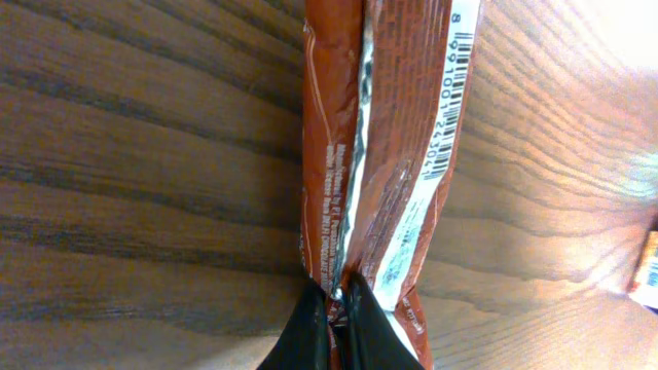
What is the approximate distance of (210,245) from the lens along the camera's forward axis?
0.075 meters

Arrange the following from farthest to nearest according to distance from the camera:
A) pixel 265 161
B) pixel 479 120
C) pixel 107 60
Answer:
pixel 479 120 > pixel 265 161 > pixel 107 60

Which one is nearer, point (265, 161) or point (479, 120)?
point (265, 161)

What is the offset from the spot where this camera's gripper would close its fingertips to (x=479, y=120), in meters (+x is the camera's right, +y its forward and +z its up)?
(0.059, 0.032, 0.059)

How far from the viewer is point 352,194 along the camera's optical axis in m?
0.076

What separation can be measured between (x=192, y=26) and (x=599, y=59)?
0.699 feet

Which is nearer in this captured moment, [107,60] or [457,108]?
[107,60]

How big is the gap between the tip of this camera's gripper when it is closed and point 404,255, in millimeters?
27

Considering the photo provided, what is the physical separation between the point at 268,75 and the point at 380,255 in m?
0.055

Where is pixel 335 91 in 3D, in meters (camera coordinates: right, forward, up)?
(0.002, 0.066, 0.018)

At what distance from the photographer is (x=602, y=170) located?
0.223 m

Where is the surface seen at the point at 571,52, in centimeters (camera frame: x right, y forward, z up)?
(11.8, 15.9, 6.3)

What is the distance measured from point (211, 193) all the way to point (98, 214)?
2.1 cm

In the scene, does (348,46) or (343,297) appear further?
(343,297)

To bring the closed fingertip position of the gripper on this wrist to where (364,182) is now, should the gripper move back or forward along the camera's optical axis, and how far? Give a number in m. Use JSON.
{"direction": "back", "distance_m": 0.018}

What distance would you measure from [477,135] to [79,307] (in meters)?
0.131

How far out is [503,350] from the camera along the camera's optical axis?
19.0cm

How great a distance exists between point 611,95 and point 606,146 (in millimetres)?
35

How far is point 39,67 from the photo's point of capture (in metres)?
0.053

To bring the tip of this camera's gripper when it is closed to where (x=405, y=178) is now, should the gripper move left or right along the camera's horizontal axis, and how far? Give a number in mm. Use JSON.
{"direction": "right", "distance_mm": 20}

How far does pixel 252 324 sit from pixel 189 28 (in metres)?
0.071

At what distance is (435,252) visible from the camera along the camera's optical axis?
12.8 centimetres

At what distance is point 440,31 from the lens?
0.235ft

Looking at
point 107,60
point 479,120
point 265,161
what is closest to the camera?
point 107,60

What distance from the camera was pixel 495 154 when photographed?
0.138 m

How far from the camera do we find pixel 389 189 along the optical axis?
0.270 ft

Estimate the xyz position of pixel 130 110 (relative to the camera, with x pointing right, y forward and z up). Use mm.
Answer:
(-36, 61, 13)
